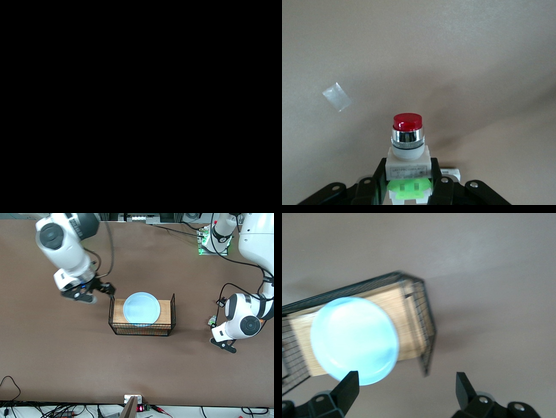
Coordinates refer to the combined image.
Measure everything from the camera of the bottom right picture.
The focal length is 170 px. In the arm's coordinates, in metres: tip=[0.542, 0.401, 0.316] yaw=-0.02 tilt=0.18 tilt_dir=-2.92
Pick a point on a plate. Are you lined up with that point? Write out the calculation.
Plate: pixel (355, 341)
Spot straight below the gripper: (434, 319)
Gap right in the picture ≈ -0.154 m
Gap up in the picture ≈ -0.020 m
Picture right, in the arm's axes = (cos(yaw), sin(yaw)) = (cos(-0.02), sin(-0.02)) = (1.000, -0.020)
Picture up, in the arm's axes = (-sin(yaw), cos(yaw)) = (0.020, 1.000)
Move = gap right × picture right + gap up × picture up = -0.154 × (1.000, -0.020) + (-0.020) × (0.020, 1.000) = (-0.154, -0.017) m
Target = tip + move = (0.542, 0.401) + (-0.154, -0.017) = (0.388, 0.384) m
Length of the move = √((-0.154)² + (-0.017)²) = 0.155 m
Lined up (within 0.02 m)? 0.155 ≥ 0.02, so no
